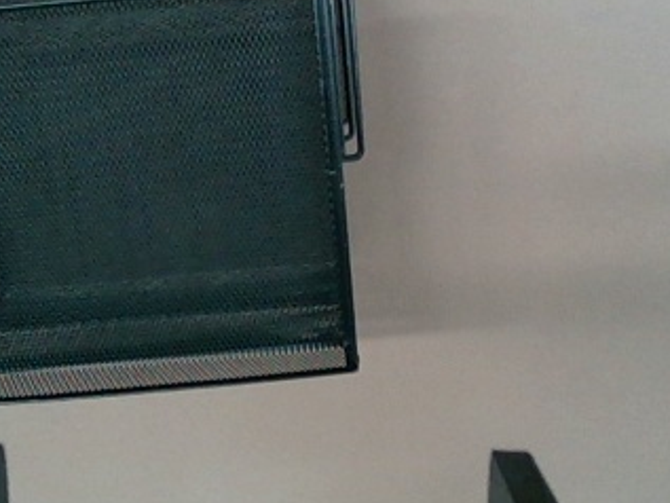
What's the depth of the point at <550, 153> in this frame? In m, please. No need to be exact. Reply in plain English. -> From where the picture was taken, the point at <550, 153> is about 0.55 m away.
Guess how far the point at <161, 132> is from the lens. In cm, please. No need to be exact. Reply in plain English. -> The point at <161, 132> sits 53 cm from the camera.
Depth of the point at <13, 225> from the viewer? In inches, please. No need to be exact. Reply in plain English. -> The range from the camera to the point at <13, 225> is 21 in.
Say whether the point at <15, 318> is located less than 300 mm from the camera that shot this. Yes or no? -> No.
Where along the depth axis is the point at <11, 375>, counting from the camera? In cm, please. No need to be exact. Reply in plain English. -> The point at <11, 375> is at a depth of 43 cm.
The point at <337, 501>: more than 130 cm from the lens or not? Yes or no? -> No.
